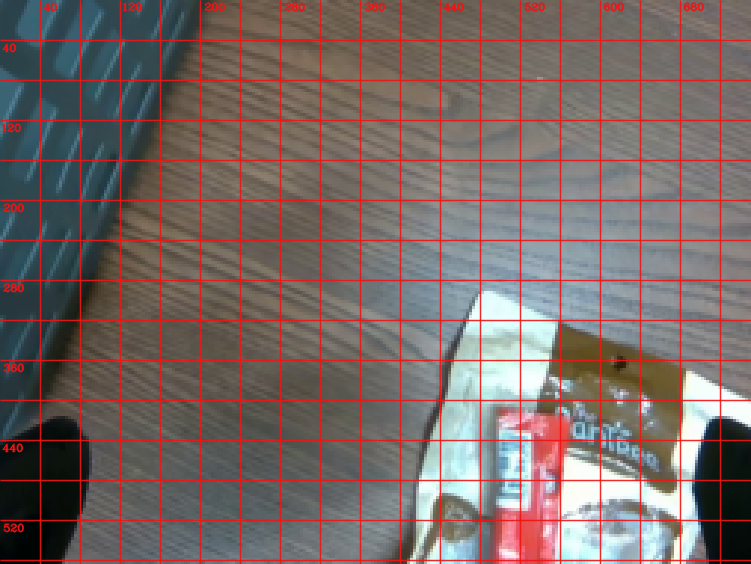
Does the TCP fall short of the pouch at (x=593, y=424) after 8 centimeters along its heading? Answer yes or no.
yes
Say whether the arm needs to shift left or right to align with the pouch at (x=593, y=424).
right
